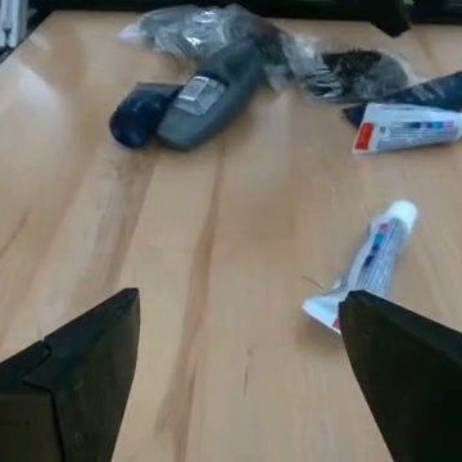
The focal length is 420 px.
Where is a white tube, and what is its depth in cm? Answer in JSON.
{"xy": [399, 126], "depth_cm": 29.6}
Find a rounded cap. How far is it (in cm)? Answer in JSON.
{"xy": [403, 211], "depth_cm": 23.9}
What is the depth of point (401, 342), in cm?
8.0
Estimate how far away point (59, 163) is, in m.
0.295
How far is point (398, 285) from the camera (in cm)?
21.9
